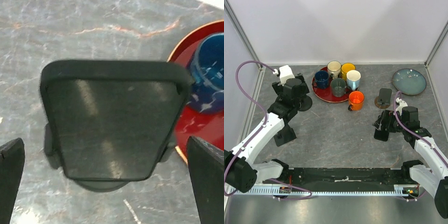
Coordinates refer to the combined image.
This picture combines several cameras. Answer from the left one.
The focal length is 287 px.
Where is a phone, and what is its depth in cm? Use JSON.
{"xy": [110, 128], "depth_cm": 17.3}
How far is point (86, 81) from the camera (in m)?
0.133
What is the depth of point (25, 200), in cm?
35.9
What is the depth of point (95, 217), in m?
0.360
